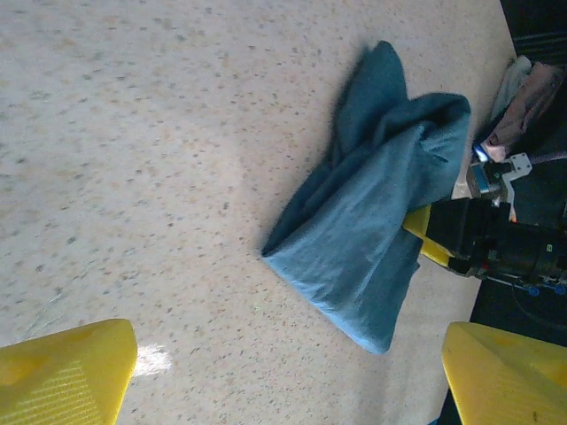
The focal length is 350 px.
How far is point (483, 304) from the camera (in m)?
0.761
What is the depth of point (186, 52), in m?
0.196
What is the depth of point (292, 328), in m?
0.317
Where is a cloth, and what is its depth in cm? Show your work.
Pixel: (337, 243)
Endpoints: (319, 309), (430, 94)
Size in pixels = sqrt((430 - 319)^2 + (309 - 94)^2) = 242 px
True size: about 19.7 cm
Depth = focal length * true size / size in pixels = 350 * 19.7 / 242 = 28.5 cm
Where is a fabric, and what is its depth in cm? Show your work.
Pixel: (518, 71)
Endpoints: (490, 114), (526, 58)
Size in pixels = sqrt((526 - 490)^2 + (114 - 58)^2) = 67 px
True size: about 10.5 cm
Depth = focal length * true size / size in pixels = 350 * 10.5 / 67 = 54.9 cm
